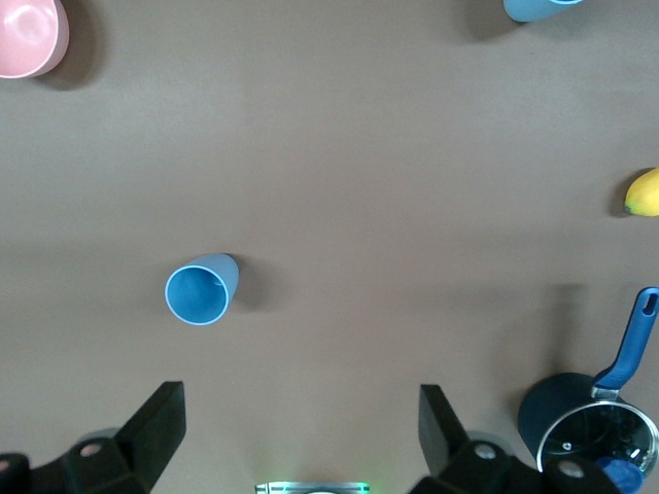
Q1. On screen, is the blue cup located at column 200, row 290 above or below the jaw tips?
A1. above

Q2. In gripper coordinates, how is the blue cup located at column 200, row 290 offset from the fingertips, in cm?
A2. left by 16.9 cm; down by 4.4 cm; forward by 38.9 cm

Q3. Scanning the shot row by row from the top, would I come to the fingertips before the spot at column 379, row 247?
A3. no

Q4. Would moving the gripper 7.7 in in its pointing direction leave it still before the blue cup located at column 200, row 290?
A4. yes

